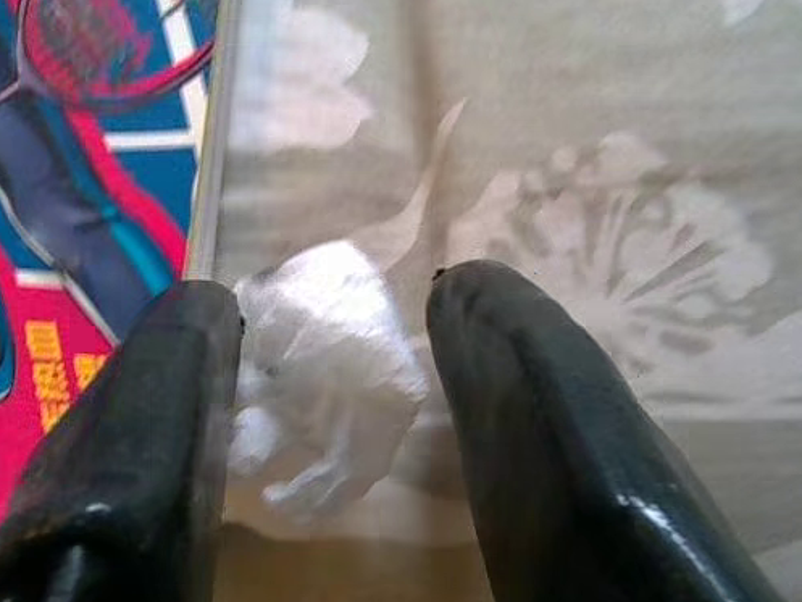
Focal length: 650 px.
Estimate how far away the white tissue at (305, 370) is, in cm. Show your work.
Physical size ≈ 4.2 cm
Edges: (263, 273), (361, 496)
Size in the image = √((361 - 263)² + (496 - 273)²) = 244 px
Depth = focal length · physical size / size in the image = 650 · 4.2 / 244 = 11.2 cm
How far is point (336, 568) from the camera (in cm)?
10.7
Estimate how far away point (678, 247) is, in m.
0.112
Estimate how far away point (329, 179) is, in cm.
11.9
